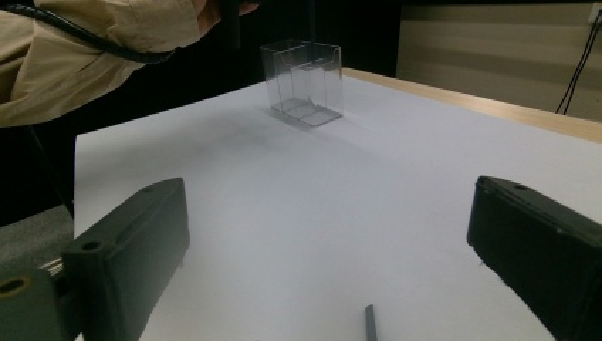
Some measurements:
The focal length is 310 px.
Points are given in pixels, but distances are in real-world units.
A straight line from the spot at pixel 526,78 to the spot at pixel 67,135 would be 74 inches long.
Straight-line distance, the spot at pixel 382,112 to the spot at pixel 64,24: 16 inches.
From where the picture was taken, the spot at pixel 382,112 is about 18 inches away.
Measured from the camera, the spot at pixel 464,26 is 54 inches away.
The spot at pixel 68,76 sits 13 inches from the camera.
